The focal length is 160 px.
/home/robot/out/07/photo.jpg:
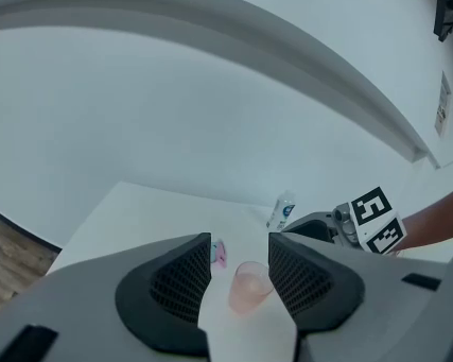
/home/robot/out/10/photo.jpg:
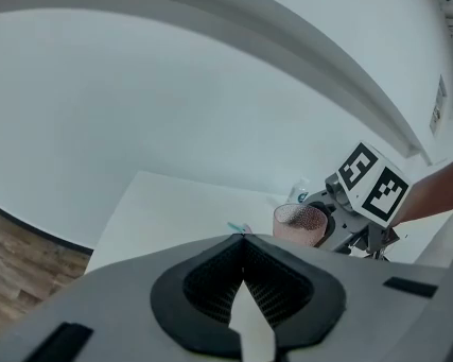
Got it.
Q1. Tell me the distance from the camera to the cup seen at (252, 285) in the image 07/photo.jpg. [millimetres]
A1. 276 mm

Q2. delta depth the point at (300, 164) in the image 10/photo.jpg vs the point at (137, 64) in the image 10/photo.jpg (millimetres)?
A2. 323 mm

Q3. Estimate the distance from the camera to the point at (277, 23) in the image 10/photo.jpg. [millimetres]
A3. 425 mm

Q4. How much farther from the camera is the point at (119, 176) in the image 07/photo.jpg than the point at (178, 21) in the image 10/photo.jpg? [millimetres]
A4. 231 mm

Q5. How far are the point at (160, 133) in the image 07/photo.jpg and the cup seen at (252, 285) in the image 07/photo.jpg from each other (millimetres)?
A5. 583 mm

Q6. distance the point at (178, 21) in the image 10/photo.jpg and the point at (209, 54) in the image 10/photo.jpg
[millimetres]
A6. 178 mm

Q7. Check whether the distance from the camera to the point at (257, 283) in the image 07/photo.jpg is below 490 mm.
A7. Yes

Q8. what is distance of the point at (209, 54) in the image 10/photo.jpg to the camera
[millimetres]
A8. 495 mm

